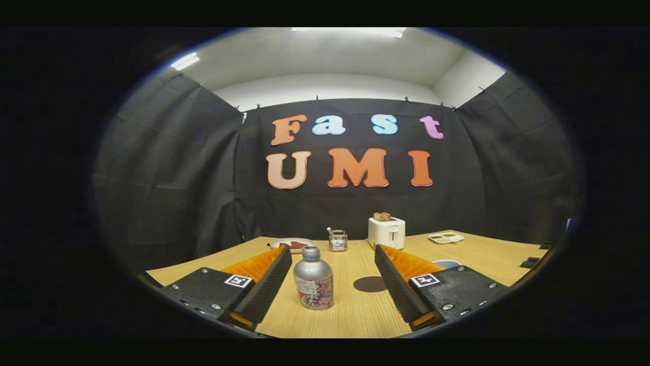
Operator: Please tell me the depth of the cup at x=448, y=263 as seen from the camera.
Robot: ~25.5 cm.
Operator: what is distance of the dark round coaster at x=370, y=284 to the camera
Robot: ~35.4 cm.
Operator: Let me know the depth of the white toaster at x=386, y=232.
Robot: ~61.3 cm.
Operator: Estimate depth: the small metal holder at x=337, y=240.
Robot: ~68.9 cm.
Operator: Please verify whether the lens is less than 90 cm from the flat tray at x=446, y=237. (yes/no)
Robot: Yes.
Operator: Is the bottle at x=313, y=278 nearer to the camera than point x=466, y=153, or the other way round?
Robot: The bottle at x=313, y=278.
